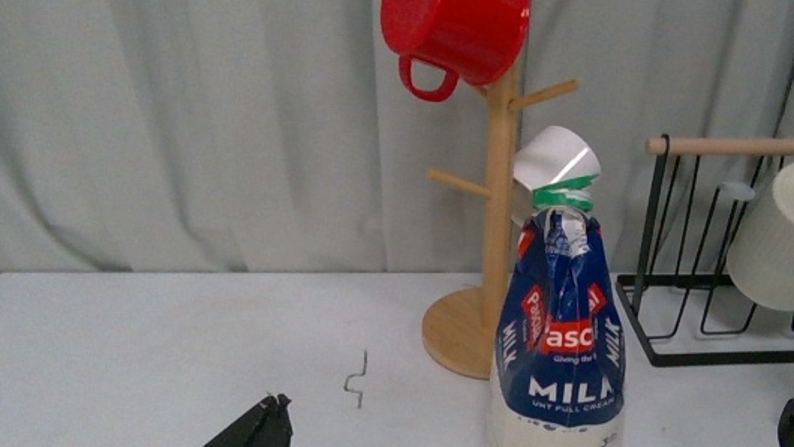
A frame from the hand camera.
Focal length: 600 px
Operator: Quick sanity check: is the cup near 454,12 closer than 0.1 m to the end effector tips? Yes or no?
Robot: no
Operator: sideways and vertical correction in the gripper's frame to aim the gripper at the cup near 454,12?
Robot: left: 0.017 m / up: 0.029 m
